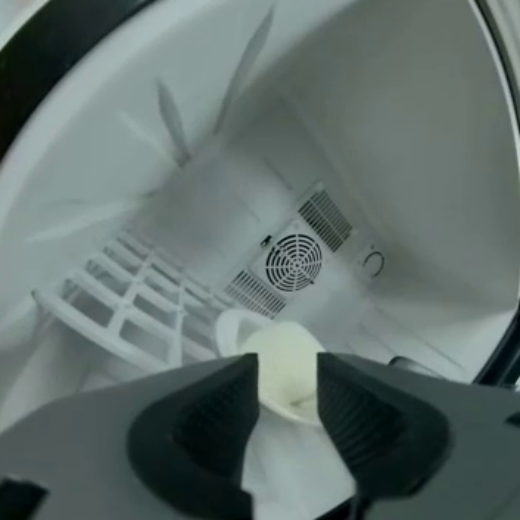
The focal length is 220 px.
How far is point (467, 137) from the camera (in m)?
0.12
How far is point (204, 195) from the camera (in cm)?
22.9
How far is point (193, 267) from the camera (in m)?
0.25
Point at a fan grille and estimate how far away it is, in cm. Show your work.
Location: (296, 265)
Endpoints: (272, 285), (315, 241)
Size in pixels = sqrt((315 - 272)^2 + (285 - 241)^2) = 62 px
Real size ≈ 8.1 cm
Depth = focal length * real size / size in pixels = 220 * 8.1 / 62 = 28.7 cm
